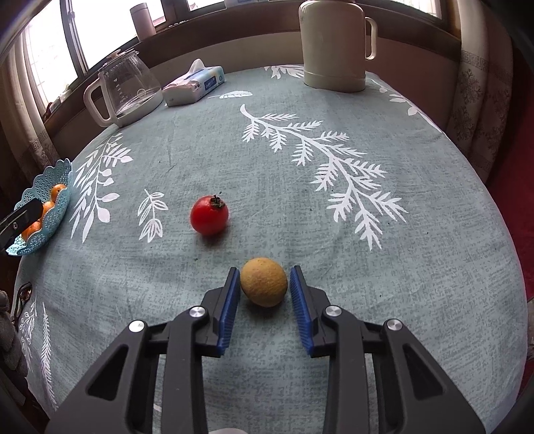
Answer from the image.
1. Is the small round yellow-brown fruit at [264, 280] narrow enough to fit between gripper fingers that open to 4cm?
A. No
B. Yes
B
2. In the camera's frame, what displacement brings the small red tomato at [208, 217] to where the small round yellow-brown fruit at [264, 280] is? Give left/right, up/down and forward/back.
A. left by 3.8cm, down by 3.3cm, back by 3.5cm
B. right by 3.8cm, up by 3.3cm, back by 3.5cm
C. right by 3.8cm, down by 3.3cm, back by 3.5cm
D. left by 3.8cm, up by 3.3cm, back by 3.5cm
C
